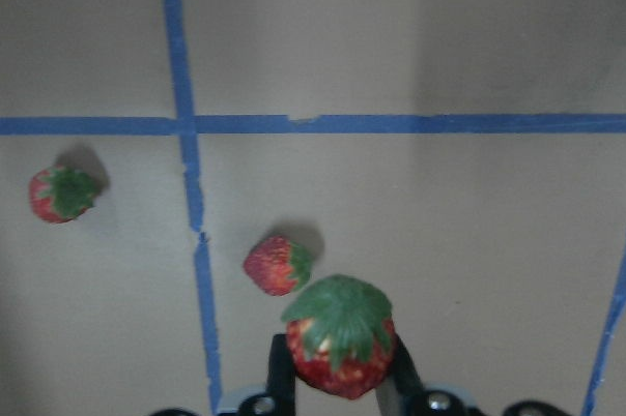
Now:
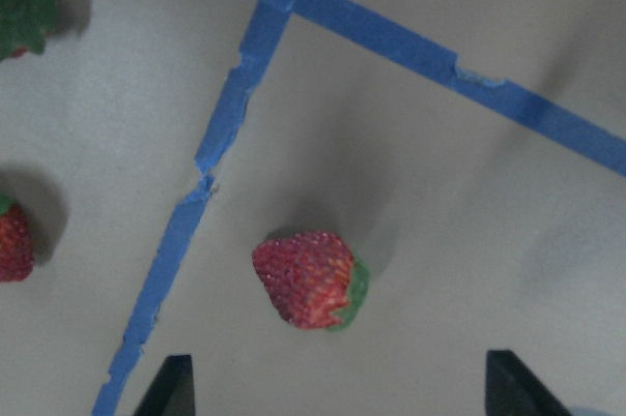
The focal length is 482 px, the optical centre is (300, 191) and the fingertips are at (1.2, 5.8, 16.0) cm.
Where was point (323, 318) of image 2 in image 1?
[284, 283]
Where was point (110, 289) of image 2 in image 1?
[185, 321]
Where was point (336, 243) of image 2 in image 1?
[278, 240]
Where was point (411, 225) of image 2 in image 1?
[321, 211]
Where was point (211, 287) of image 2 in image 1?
[235, 296]
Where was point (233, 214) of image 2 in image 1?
[224, 248]
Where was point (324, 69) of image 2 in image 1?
[228, 152]
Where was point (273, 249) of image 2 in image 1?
[249, 258]
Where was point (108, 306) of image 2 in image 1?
[188, 332]
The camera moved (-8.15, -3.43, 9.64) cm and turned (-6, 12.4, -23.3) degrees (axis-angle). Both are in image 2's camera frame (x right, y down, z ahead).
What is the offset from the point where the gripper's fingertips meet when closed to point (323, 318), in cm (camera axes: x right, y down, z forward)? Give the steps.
Same point in image 1: (284, 283)
Lens distortion: small
With the camera's turn undone = (284, 283) rotated by (6, -12.4, 23.3) degrees = (155, 200)
Parallax in x = 155 - 323 = -168 px
Pixels from centre = 155 - 300 = -145 px
Depth = (focal length * move right - pixels from centre * move ahead) / parallax = (482 * (-8.15) - (-145) * 9.64) / (-168) = (-3928.3 - (-1397.8)) / (-168) = -2530.5 / (-168) = 15.1 cm
Right of the camera = (x - centre x) * depth / focal length = (323 - 300) * 15.1 / 482 = 0.7 cm
Down from the camera = (y - centre y) * depth / focal length = (318 - 191) * 15.1 / 482 = 4.0 cm
Offset = (right, down, depth) - fingertips = (0.7, 4.0, 15.1) - (1.2, 5.8, 16.0) = (-0.5, -1.8, -0.9) cm
Would closing now pinch that exact spot? no
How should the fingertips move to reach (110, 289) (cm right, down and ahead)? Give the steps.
Same point in image 1: (185, 321)
Lens distortion: small
With the camera's turn undone = (185, 321) rotated by (6, -12.4, 23.3) degrees = (36, 197)
Parallax in y = 197 - 289 = -92 px
Pixels from centre = 197 - 191 = 6 px
Depth = (focal length * move down - pixels from centre * move ahead) / parallax = (482 * (-3.43) - 6 * 9.64) / (-92) = (-1653.26 - 57.84) / (-92) = -1711.1 / (-92) = 18.6 cm
Right of the camera = (x - centre x) * depth / focal length = (110 - 300) * 18.6 / 482 = -7.3 cm
Down from the camera = (y - centre y) * depth / focal length = (289 - 191) * 18.6 / 482 = 3.8 cm
Offset = (right, down, depth) - fingertips = (-7.3, 3.8, 18.6) - (1.2, 5.8, 16.0) = (-8.5, -2.0, 2.6) cm
Would closing now pinch that exact spot? no
